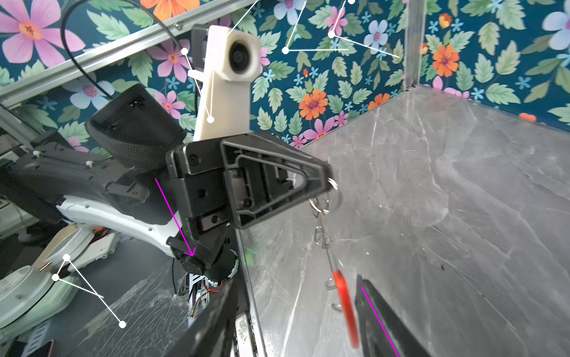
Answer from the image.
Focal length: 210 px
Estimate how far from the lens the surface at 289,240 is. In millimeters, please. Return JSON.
{"answer_mm": 463}
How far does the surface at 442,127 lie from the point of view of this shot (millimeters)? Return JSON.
{"answer_mm": 532}
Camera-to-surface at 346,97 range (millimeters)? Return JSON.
{"answer_mm": 716}
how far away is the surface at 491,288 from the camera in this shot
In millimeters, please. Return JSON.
{"answer_mm": 298}
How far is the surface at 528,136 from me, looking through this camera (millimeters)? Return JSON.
{"answer_mm": 432}
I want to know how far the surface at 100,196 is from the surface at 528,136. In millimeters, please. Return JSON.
{"answer_mm": 779}
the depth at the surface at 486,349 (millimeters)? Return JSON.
{"answer_mm": 263}
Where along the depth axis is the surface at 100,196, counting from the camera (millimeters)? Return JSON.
{"answer_mm": 266}
